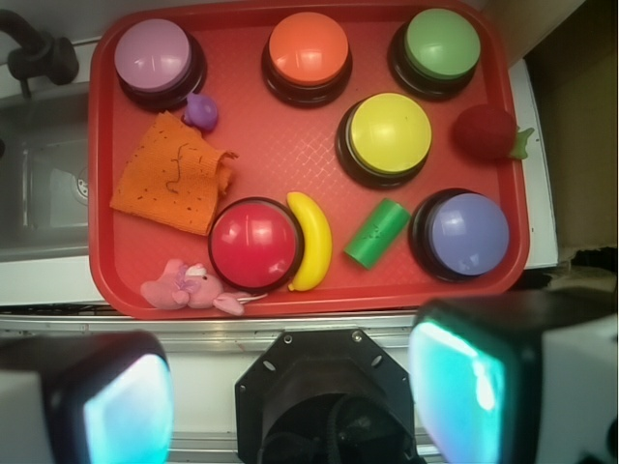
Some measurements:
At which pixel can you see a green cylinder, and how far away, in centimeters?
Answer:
(378, 232), 27.2 centimetres
